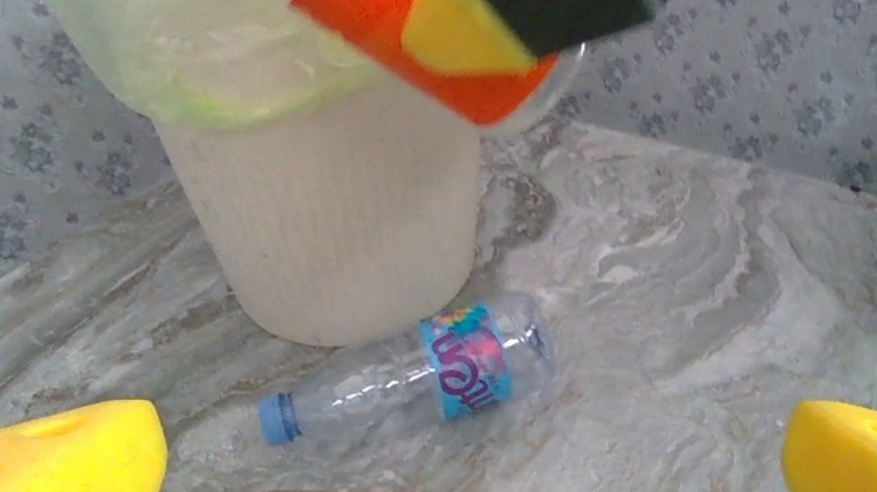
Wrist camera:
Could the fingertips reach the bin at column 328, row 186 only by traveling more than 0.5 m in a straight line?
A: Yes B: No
B

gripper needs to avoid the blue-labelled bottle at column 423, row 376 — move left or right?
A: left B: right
B

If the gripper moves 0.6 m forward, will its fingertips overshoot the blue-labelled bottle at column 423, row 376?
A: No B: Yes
B

